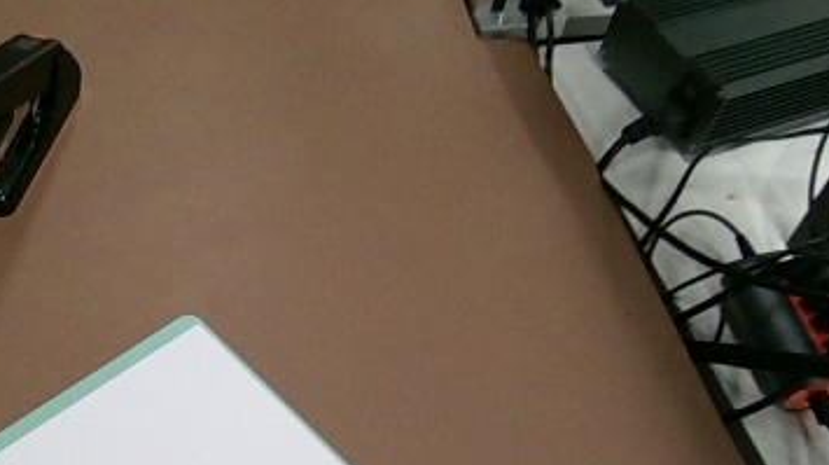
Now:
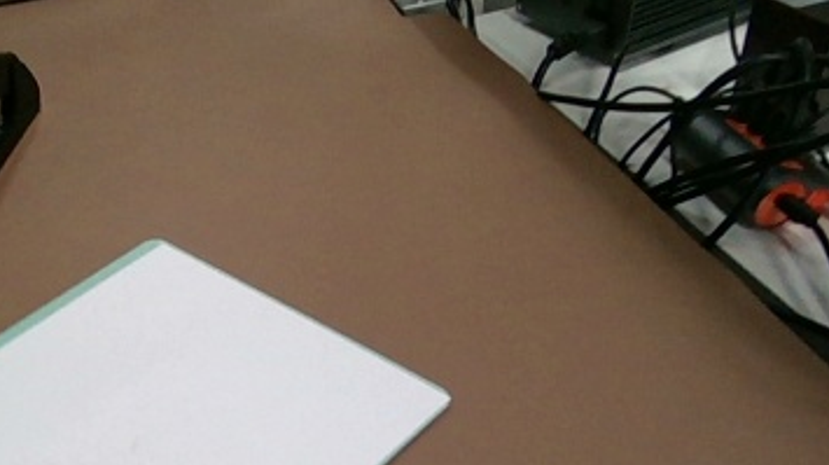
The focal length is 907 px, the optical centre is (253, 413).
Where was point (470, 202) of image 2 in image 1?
[513, 326]
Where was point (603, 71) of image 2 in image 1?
[675, 162]
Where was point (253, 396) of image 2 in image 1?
out of view
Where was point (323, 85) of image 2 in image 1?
[383, 123]
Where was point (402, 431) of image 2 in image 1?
out of view
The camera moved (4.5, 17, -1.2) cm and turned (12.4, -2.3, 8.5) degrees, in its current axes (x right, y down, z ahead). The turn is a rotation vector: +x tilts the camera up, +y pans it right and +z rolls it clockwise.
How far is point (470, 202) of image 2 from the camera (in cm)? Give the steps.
In image 1: (513, 326)
Lens distortion: small
Without the rotation = (513, 326) rotated by (-12.4, 2.3, -8.5) degrees = (551, 482)
Parallax in y = 482 - 202 = 280 px
Pixels from centre = 482 - 413 = 69 px
Depth = (focal length * move down - pixels from centre * move ahead) / parallax = (907 * 17 - 69 * (-1.2)) / 280 = (15419 - (-82.8)) / 280 = 15501.8 / 280 = 55.4 cm
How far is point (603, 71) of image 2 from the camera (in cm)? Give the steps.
In image 1: (675, 162)
Lens distortion: small
Without the rotation = (675, 162) rotated by (-12.4, 2.3, -8.5) degrees = (674, 301)
Parallax in y = 301 - 71 = 230 px
Pixels from centre = 301 - 413 = -112 px
Depth = (focal length * move down - pixels from centre * move ahead) / parallax = (907 * 17 - (-112) * (-1.2)) / 230 = (15419 - 134.4) / 230 = 15284.6 / 230 = 66.5 cm
